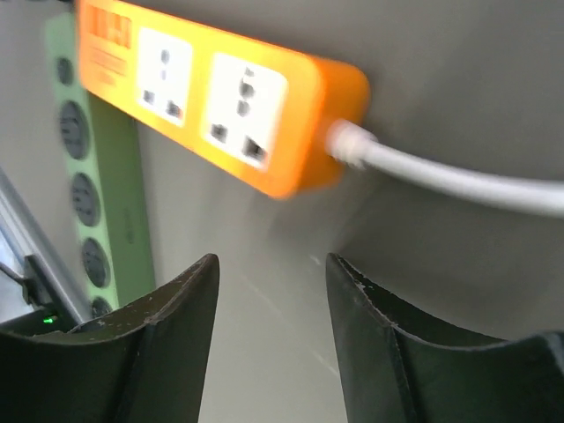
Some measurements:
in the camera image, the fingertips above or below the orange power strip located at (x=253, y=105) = below
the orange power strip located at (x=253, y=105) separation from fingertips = 0.065 m
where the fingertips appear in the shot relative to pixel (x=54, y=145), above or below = below
